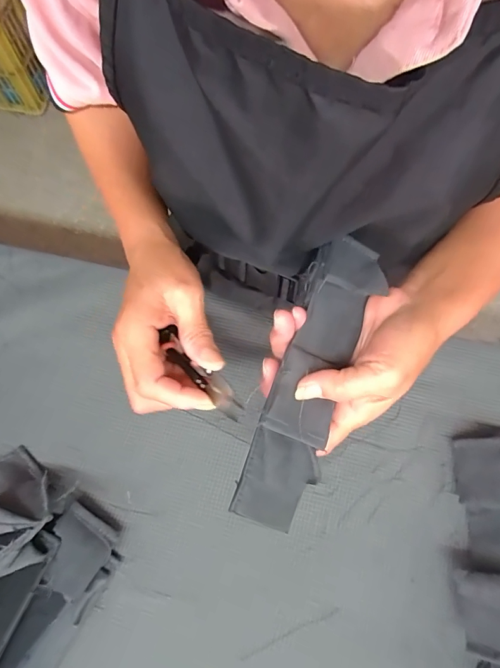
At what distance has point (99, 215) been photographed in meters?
1.365

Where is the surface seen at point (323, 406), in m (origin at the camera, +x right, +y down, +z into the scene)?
(0.045, 0.044, 0.251)

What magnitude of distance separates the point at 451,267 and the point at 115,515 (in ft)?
1.046

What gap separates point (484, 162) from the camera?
0.203m

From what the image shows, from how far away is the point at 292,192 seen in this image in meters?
0.213

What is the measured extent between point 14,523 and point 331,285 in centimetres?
27.2

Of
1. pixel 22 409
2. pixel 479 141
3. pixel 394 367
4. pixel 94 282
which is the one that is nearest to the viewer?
pixel 479 141

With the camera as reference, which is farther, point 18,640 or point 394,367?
point 18,640

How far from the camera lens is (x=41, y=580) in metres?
0.301

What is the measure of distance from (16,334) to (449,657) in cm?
45.7

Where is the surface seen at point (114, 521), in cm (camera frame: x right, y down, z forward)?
(-11.1, 15.4, 33.5)

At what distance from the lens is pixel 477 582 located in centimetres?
28.8

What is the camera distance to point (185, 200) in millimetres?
285

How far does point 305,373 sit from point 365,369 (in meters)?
0.035

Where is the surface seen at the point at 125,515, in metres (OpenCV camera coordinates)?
(-0.103, 0.150, 0.339)

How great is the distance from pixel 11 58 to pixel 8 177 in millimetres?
382

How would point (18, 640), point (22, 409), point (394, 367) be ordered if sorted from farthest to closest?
point (22, 409) > point (18, 640) > point (394, 367)

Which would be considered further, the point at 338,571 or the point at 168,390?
the point at 338,571

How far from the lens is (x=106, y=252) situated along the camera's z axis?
139.4 cm

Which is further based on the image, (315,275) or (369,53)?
(315,275)

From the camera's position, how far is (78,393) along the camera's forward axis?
15.26 inches

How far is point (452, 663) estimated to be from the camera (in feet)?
0.982

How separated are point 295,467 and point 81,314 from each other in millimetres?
275
